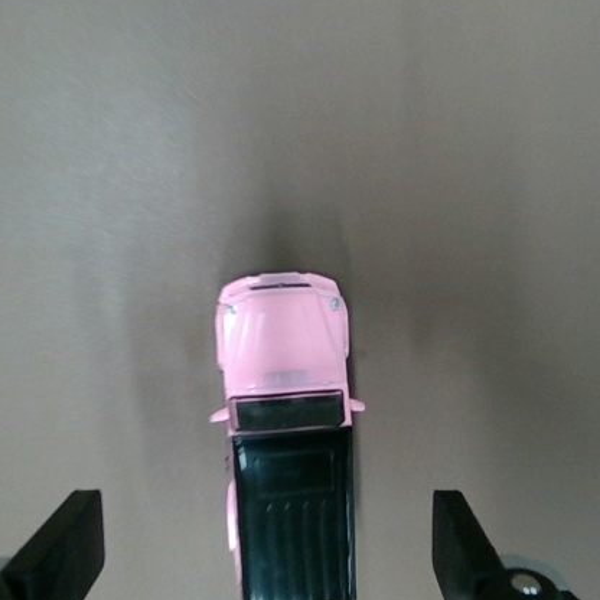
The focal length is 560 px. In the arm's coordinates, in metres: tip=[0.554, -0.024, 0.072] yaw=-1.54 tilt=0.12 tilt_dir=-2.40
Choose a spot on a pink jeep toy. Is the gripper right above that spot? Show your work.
Pink jeep toy: at (281, 322)
Spot straight below the gripper: (267, 451)
Offset right in the image ≈ 0.007 m
Offset up in the image ≈ 0.041 m
Image right, in the arm's axes = (cos(yaw), sin(yaw)) = (cos(-1.54), sin(-1.54)) = (0.031, -1.000)
Image up, in the arm's axes = (-sin(yaw), cos(yaw)) = (1.000, 0.031)
Move = offset right × image right + offset up × image up = 0.007 × (0.031, -1.000) + 0.041 × (1.000, 0.031) = (0.041, -0.006) m
Goal = tip + move = (0.554, -0.024) + (0.041, -0.006) = (0.595, -0.030) m
Distance to move = √(0.041² + (-0.006)²) = 0.041 m
Lined up (within 0.02 m)? 0.041 ≥ 0.02, so no
